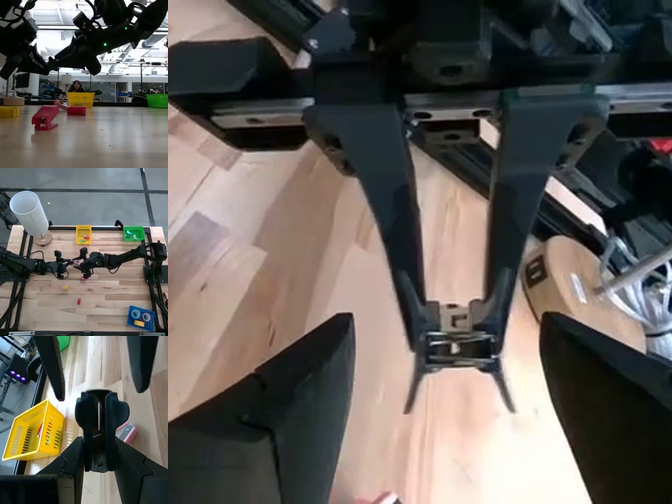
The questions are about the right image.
Operator: Please estimate how far the black stapler remover located at (457, 336) lies ahead of the gripper tips along its pointing axis. I need it in mm.
Robot: The black stapler remover located at (457, 336): 28 millimeters.
Operator: How far across, left or right, is the black stapler remover located at (457, 336) from the jaws? I need it in mm.
Robot: About 3 millimeters right.
